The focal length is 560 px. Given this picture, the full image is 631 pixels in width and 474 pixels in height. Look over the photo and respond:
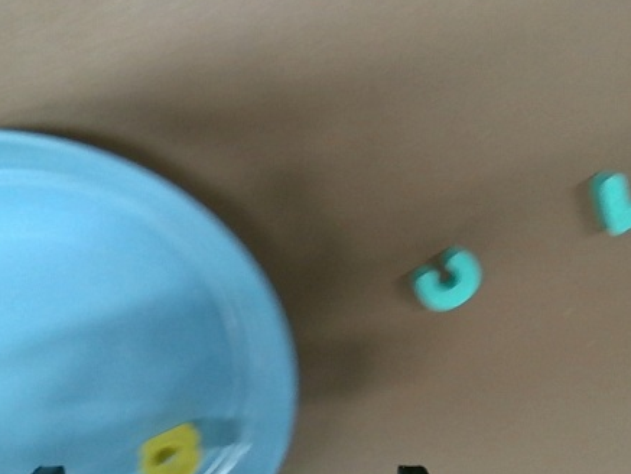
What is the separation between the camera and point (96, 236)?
19.4 centimetres

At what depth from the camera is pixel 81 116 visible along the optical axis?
7.38 inches

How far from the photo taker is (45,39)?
178 mm

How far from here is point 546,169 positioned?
0.229 metres

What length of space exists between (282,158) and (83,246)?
3.10 inches

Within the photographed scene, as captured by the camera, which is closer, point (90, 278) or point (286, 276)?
point (90, 278)

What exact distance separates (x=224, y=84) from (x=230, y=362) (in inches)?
4.11

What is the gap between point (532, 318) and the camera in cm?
24.9

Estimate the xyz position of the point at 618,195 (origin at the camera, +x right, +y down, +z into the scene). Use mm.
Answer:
(118, -16, 230)

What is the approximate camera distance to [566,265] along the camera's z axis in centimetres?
24.4

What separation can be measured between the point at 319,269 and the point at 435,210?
5.1cm

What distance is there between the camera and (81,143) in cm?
19.0

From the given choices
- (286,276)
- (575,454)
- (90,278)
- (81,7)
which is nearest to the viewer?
(81,7)

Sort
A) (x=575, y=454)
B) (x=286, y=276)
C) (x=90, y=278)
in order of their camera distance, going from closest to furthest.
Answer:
(x=90, y=278)
(x=286, y=276)
(x=575, y=454)

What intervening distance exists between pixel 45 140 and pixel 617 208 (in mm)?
212

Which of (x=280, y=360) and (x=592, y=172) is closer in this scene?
(x=280, y=360)

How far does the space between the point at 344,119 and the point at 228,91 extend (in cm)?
4.3

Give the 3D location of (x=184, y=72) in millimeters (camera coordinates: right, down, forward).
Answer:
(-45, -56, 190)

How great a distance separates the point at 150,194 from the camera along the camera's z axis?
181 millimetres

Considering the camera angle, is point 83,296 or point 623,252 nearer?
point 83,296

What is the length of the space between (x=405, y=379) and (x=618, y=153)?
125mm

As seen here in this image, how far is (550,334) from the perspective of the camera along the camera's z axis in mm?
254

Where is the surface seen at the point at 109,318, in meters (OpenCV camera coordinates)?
(-0.079, 0.031, 0.206)
